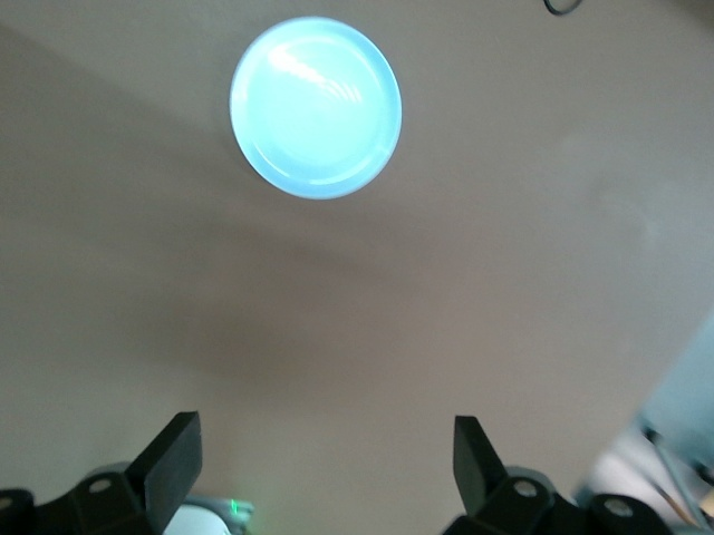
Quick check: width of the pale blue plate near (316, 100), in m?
approximately 0.190 metres
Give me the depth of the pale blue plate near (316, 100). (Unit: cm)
approximately 47.7 centimetres
